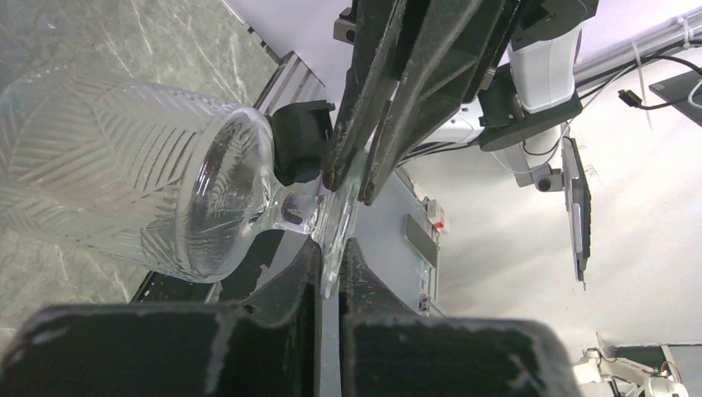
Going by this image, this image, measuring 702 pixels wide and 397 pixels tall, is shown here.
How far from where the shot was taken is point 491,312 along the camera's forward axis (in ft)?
6.14

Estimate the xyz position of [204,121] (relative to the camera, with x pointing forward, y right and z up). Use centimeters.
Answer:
(10.8, -4.4, 2.4)

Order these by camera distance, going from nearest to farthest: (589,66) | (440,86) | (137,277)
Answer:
(440,86)
(137,277)
(589,66)

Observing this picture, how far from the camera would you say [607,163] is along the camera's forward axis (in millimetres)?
953

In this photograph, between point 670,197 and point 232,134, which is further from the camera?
point 670,197

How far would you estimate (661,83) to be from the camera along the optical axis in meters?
0.57

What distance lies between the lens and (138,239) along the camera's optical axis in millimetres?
106

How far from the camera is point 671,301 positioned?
157.8cm

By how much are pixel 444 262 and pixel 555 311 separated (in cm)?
74.5

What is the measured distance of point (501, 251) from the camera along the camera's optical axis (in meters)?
1.38

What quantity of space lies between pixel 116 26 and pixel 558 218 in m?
1.26

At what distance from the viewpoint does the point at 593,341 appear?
6.696 ft

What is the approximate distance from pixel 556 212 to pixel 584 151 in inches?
11.39

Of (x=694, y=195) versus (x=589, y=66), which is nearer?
(x=589, y=66)

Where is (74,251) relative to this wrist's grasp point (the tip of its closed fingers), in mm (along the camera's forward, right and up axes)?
(167, -241, -28)

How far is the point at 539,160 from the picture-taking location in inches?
28.07

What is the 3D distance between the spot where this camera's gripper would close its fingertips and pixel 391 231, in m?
0.62

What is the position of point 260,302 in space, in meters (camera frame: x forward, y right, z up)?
(0.080, -0.020, -0.023)

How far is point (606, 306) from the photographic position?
1.68 m

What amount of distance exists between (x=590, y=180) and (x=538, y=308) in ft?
3.25

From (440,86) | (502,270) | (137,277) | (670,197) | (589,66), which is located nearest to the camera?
(440,86)

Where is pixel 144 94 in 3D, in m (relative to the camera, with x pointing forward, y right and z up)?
(0.113, -0.066, 0.034)

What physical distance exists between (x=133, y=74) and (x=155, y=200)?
39.6cm

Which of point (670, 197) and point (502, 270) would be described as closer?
point (670, 197)

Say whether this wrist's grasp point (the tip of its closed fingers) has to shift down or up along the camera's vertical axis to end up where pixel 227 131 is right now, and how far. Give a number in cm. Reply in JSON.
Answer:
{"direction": "up", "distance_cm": 3.9}

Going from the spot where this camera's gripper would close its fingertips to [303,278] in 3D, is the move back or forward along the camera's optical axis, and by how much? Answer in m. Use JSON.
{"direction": "back", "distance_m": 0.054}

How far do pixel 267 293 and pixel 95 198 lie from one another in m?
0.06
